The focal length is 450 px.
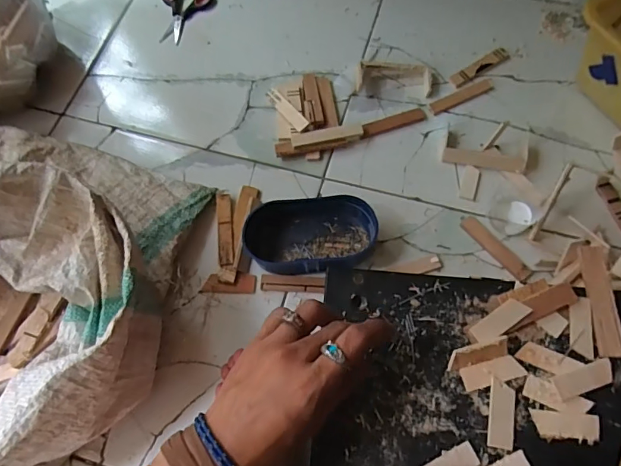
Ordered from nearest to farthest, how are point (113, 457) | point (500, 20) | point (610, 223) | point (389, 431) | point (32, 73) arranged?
point (389, 431) → point (113, 457) → point (610, 223) → point (32, 73) → point (500, 20)

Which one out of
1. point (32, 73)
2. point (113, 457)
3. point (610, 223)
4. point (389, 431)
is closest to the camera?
point (389, 431)

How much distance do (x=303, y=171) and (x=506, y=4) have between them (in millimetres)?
415

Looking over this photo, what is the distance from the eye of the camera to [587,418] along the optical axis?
35.3 centimetres

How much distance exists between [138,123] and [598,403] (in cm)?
63.1

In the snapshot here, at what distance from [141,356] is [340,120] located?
39.5 cm

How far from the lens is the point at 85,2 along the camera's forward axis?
28.35 inches

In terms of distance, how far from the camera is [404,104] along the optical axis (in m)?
0.639

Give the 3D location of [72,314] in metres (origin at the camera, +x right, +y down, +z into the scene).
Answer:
(-0.245, 0.084, 0.462)

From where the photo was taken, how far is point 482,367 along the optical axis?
37.3 cm

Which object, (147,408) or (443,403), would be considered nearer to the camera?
(443,403)

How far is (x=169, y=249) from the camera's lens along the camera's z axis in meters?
0.545

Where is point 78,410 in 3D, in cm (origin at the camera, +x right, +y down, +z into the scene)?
(-21.2, 16.2, 41.1)

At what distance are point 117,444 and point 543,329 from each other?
44.9 centimetres

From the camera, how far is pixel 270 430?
29.2 centimetres

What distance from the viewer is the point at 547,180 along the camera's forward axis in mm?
577

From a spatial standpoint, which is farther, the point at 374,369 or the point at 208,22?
the point at 208,22

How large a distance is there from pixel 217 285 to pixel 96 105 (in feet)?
1.112

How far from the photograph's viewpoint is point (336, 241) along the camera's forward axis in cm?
56.0

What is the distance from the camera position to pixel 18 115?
0.627m

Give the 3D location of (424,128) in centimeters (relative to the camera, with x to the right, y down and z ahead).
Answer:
(15.7, -14.3, 61.8)

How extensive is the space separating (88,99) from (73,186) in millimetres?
269

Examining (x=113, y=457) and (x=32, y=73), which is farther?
(x=32, y=73)
